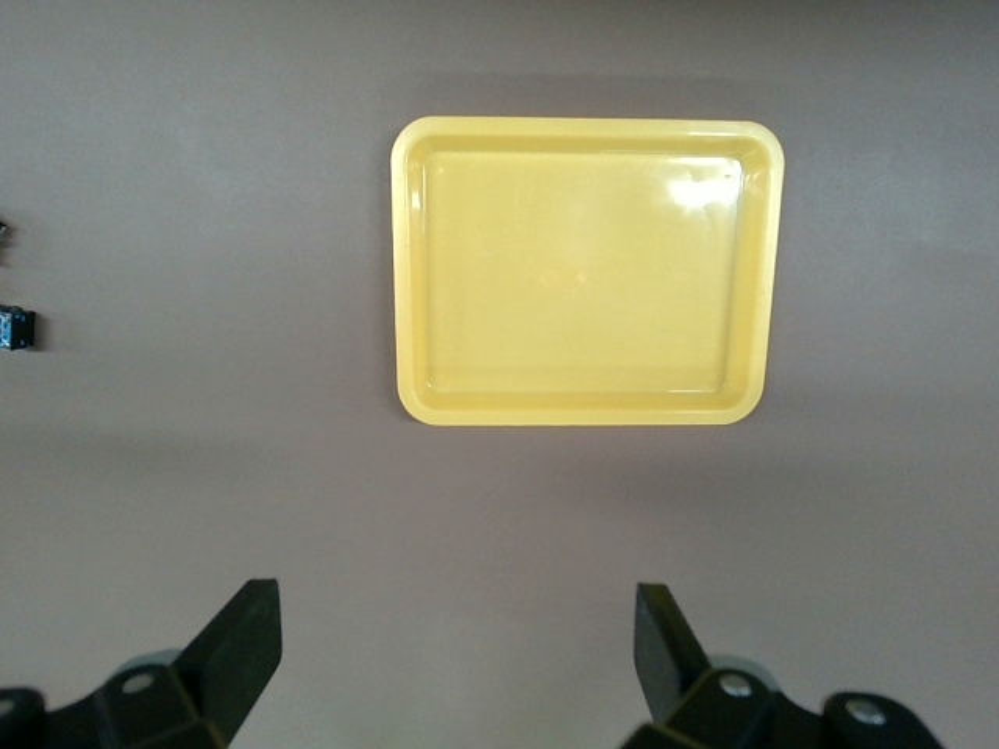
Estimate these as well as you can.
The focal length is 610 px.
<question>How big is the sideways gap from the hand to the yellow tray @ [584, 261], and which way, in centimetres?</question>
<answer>Roughly 8.8 centimetres right.</answer>
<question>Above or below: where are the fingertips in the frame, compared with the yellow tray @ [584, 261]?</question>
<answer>The fingertips appear below the yellow tray @ [584, 261] in the frame.</answer>
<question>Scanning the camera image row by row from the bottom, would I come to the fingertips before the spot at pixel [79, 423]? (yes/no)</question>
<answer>Yes.</answer>
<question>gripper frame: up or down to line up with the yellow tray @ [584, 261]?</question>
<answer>It's up.</answer>
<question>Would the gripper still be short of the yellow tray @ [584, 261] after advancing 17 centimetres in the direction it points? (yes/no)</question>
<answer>Yes.</answer>
